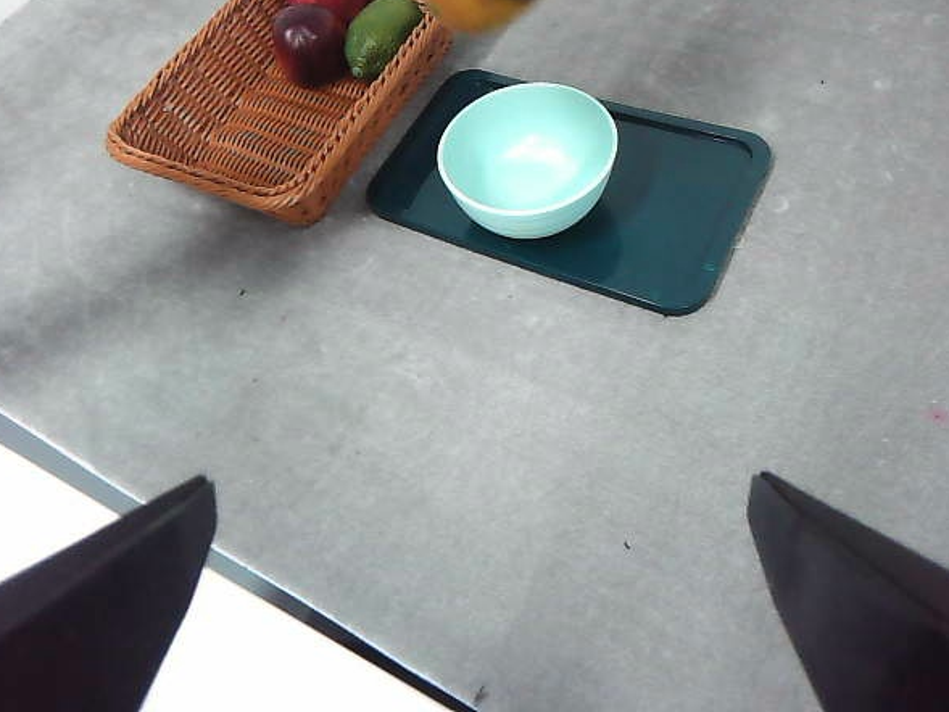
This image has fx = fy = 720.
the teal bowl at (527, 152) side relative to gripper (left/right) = Right.
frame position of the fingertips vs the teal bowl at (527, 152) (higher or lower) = Lower.
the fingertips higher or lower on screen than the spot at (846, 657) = Higher.
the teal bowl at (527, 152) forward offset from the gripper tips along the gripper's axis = 44 centimetres.
